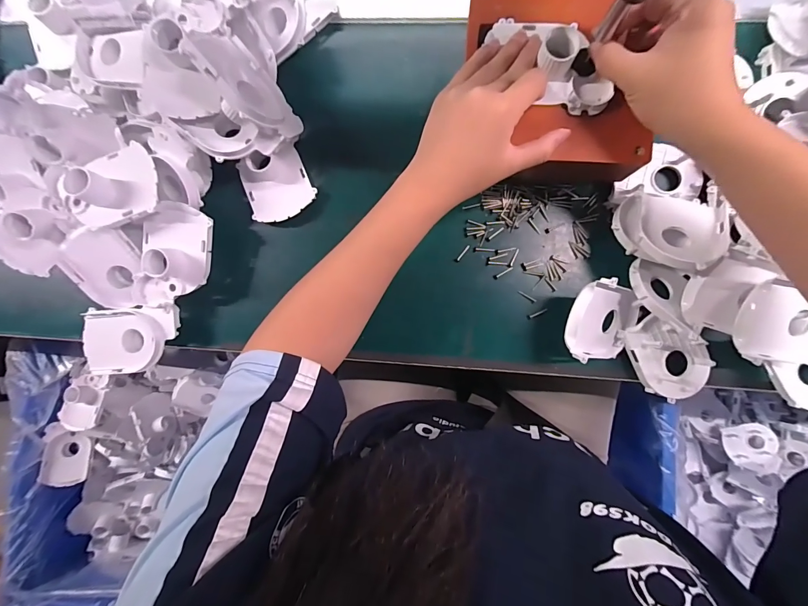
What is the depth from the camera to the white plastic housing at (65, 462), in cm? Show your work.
Edge pixels: (66, 431), (66, 486)
Real span across the line of sight ≈ 9.3 cm
Apparent span = 486 - 431 = 55 px
Focal length ≈ 360 px
Distance = focal length * real span / apparent span = 360 * 9.3 / 55 = 60.9 cm
